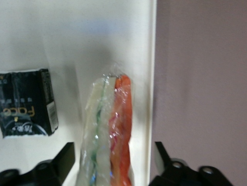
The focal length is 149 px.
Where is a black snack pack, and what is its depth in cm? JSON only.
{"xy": [25, 102], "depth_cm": 15.4}
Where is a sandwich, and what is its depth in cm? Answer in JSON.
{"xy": [110, 128], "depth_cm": 13.8}
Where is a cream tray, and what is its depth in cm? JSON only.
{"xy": [96, 46], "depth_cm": 17.1}
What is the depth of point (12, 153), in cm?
19.6
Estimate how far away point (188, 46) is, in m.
0.18
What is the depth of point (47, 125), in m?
0.16
